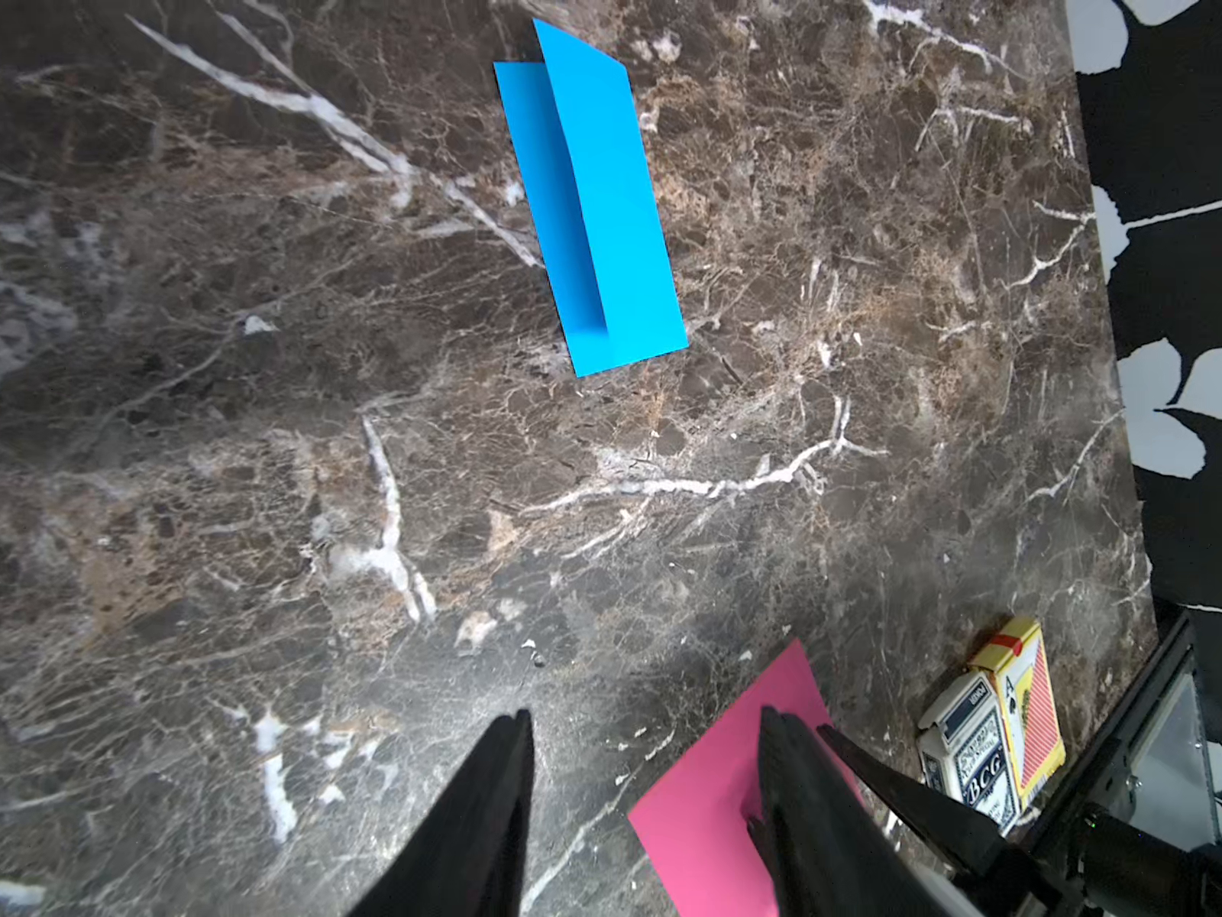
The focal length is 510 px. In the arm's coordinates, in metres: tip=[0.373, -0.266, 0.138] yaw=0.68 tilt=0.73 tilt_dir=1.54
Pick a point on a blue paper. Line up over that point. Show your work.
Blue paper: at (567, 97)
Going straight down, the gripper lands at: (493, 605)
Gap right in the image: about 0.020 m
Gap up in the image: about 0.183 m
Image right, in the arm's axes = (cos(yaw), sin(yaw)) = (cos(0.68), sin(0.68)) = (0.778, 0.629)
Image up, in the arm's axes = (-sin(yaw), cos(yaw)) = (-0.629, 0.778)
Move = gap right * image right + gap up * image up = 0.020 * (0.778, 0.629) + 0.183 * (-0.629, 0.778) = (-0.100, 0.155) m
Target = tip + move = (0.373, -0.266) + (-0.100, 0.155) = (0.273, -0.111) m
Distance to move = sqrt((-0.100)^2 + 0.155^2) = 0.184 m
Lined up to begin with (within 0.02 m)? 0.184 >= 0.02, so no
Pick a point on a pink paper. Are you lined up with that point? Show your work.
Pink paper: at (689, 823)
Going straight down, the gripper lands at: (493, 605)
Gap right in the image: about 0.091 m
Gap up in the image: about -0.104 m
Image right, in the arm's axes = (cos(yaw), sin(yaw)) = (cos(0.68), sin(0.68)) = (0.778, 0.629)
Image up, in the arm's axes = (-sin(yaw), cos(yaw)) = (-0.629, 0.778)
Move = gap right * image right + gap up * image up = 0.091 * (0.778, 0.629) + (-0.104) * (-0.629, 0.778) = (0.136, -0.024) m
Target = tip + move = (0.373, -0.266) + (0.136, -0.024) = (0.509, -0.290) m
Distance to move = sqrt(0.136^2 + (-0.024)^2) = 0.138 m
Lined up (within 0.02 m)? 0.138 >= 0.02, so no
